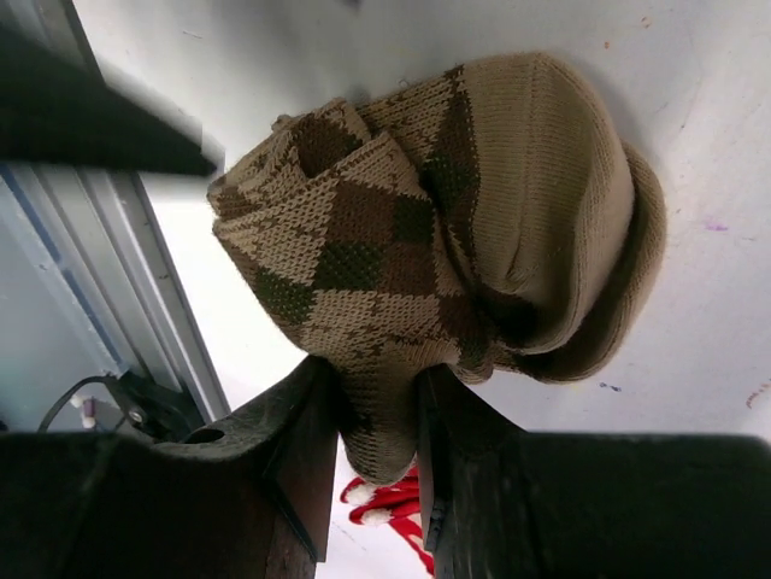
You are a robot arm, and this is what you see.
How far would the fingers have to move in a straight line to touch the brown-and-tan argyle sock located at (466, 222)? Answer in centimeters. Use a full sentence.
The distance from the fingertips to the brown-and-tan argyle sock is 5.5 centimeters.
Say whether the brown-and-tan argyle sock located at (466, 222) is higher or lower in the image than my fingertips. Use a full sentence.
In the image, the brown-and-tan argyle sock located at (466, 222) appears higher than the fingertips.
